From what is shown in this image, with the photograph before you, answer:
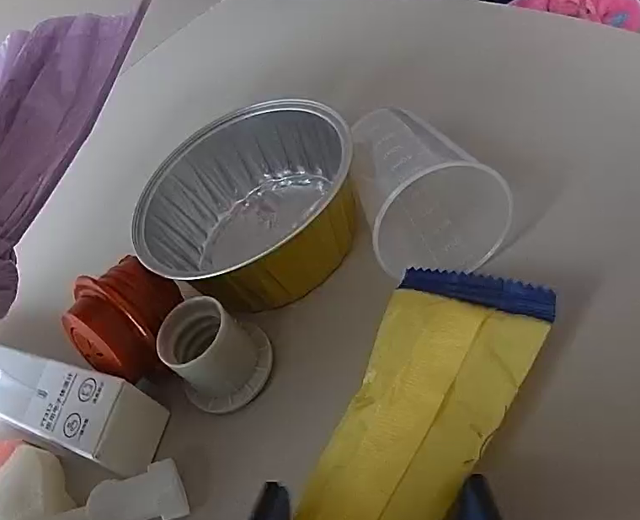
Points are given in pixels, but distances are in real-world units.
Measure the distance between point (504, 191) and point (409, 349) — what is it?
0.240 feet

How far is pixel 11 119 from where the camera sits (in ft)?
0.465

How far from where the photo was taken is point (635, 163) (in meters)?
0.164

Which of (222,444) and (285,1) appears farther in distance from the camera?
(285,1)

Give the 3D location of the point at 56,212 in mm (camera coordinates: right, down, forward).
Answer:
(-161, -36, 289)

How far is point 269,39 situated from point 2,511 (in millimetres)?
310

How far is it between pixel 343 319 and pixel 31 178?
0.107 meters

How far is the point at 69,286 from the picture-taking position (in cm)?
23.5

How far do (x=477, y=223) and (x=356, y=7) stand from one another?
0.223 metres

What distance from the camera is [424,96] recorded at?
22.6 cm

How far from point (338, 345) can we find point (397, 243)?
39 mm

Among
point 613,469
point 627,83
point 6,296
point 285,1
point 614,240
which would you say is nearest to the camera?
point 613,469

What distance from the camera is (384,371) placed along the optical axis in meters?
0.121

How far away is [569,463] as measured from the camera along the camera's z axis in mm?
112

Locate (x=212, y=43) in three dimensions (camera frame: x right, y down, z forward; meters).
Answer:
(-0.083, -0.167, 0.364)

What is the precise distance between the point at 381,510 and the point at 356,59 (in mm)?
235

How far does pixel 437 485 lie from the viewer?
0.106m

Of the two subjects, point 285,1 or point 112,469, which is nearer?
point 112,469

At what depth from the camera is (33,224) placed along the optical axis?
0.295 m

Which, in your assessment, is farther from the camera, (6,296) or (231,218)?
(231,218)

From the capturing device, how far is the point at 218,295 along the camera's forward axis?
0.164 metres

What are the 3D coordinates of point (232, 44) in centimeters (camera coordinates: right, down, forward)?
(-6.4, -15.7, 34.7)

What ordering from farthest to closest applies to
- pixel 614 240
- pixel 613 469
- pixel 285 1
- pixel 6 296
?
pixel 285 1
pixel 614 240
pixel 6 296
pixel 613 469
